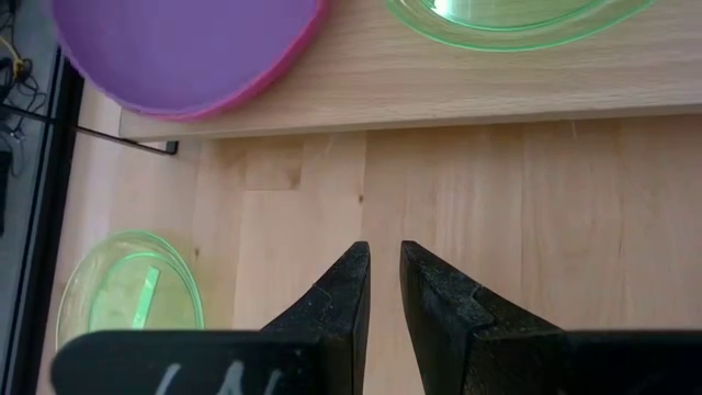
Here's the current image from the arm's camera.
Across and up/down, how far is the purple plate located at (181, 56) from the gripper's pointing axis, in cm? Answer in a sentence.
To center the purple plate located at (181, 56) on the tool axis, the gripper moves 12.1 cm to the left and 6.5 cm up.
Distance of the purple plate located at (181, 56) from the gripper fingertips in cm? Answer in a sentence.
Measured at the fingertips, my distance to the purple plate is 20.0 cm.
